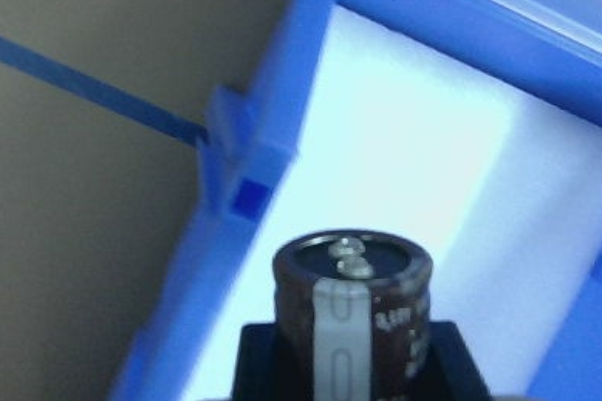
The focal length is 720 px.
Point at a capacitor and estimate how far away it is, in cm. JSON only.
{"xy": [350, 301], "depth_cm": 12.5}
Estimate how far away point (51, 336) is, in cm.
33.1
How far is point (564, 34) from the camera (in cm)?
28.7
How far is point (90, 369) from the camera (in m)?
0.34
